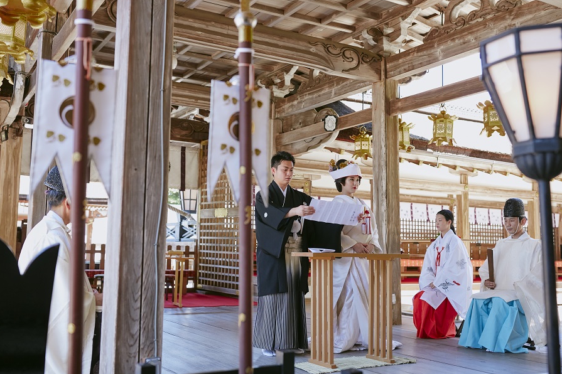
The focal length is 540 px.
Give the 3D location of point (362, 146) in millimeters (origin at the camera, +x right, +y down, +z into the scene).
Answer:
(1302, -647, 8580)

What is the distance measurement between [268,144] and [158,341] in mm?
1228

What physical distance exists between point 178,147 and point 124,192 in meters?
8.21

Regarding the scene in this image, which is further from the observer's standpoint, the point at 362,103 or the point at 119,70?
the point at 362,103

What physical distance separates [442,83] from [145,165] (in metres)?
6.52

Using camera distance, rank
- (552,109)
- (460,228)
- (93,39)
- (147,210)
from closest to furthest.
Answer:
(552,109)
(147,210)
(93,39)
(460,228)

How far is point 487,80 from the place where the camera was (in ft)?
5.22

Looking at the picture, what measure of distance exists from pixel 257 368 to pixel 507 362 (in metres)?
3.08

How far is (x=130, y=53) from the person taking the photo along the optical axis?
8.14ft

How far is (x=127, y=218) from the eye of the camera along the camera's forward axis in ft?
7.92

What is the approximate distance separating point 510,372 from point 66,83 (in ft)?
11.6

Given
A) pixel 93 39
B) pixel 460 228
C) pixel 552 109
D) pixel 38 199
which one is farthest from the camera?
pixel 460 228

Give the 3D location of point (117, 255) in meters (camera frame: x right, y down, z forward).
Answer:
(-0.74, 0.31, 2.41)

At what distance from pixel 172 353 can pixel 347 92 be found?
4.12m

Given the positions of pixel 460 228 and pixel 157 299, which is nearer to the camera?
pixel 157 299

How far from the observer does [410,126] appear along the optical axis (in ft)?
26.4

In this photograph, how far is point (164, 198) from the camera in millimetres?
2515

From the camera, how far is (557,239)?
624 inches

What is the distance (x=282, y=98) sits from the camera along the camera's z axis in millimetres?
8368

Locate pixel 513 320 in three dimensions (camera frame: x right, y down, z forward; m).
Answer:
(2.00, 1.15, 4.65)

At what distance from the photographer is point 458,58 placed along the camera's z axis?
5.70 metres

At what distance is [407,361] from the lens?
13.3 ft

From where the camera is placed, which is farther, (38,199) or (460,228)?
(460,228)
